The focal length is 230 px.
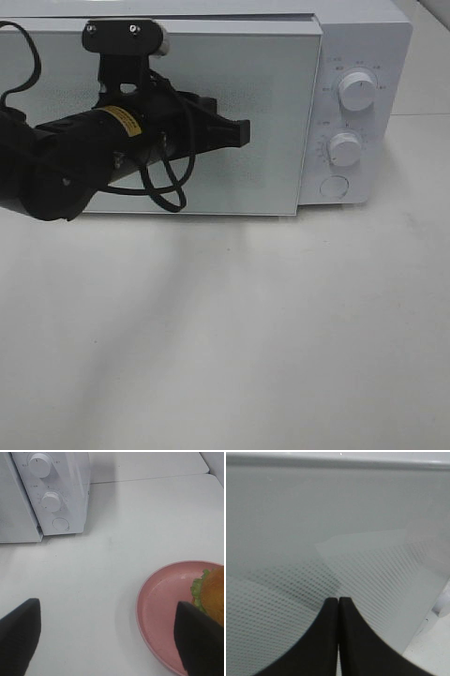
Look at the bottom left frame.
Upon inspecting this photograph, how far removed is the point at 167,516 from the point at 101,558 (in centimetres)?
19.9

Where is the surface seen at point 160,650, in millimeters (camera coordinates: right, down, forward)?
(71, 126, 352)

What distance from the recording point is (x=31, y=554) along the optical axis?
1.693ft

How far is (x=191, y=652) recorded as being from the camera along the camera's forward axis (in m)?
0.105

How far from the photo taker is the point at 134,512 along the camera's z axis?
22.80 inches

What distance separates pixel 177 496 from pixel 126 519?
0.156 metres

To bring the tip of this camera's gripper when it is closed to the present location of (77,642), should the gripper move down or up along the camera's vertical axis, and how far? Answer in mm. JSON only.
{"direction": "down", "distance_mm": 98}

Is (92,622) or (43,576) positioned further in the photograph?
(43,576)

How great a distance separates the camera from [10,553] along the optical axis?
0.524 meters

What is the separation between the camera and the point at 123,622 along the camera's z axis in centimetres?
39.3

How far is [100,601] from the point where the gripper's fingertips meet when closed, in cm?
30.4

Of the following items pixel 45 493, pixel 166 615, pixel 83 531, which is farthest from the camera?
pixel 83 531

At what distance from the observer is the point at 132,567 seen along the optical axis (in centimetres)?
46.6

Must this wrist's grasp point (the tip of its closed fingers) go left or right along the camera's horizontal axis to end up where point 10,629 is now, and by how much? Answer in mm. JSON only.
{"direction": "left", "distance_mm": 35}

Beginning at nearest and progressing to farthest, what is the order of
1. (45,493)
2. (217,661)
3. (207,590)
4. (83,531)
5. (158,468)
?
1. (217,661)
2. (207,590)
3. (45,493)
4. (83,531)
5. (158,468)

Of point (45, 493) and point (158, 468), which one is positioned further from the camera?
point (158, 468)

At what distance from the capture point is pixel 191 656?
0.104 m

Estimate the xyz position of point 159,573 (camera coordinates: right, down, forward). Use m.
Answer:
(0.085, 0.016, 0.421)

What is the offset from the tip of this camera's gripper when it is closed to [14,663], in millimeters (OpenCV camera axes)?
(-36, 10, -32)

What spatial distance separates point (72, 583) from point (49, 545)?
0.128m

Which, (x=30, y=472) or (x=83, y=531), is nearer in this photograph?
(x=30, y=472)

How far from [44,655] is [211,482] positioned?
1.928 feet

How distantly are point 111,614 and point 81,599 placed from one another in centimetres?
6.4

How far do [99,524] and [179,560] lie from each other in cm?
20.9

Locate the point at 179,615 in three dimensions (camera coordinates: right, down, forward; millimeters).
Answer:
(33, 25, 117)

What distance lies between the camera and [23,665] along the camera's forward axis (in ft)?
0.324

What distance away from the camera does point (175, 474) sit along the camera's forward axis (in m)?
0.673
